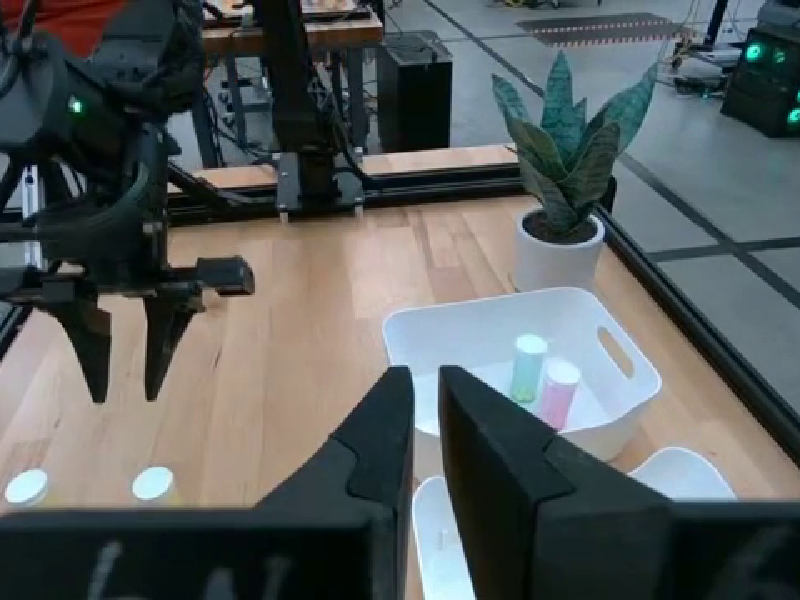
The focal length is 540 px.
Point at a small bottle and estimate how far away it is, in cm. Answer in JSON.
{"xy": [154, 484], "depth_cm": 36.6}
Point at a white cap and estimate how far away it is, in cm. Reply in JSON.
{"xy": [27, 489], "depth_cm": 36.6}
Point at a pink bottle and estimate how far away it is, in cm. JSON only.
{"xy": [560, 372], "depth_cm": 43.2}
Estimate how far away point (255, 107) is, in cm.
310.1
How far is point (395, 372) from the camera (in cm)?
10.0
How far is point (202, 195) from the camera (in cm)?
75.6
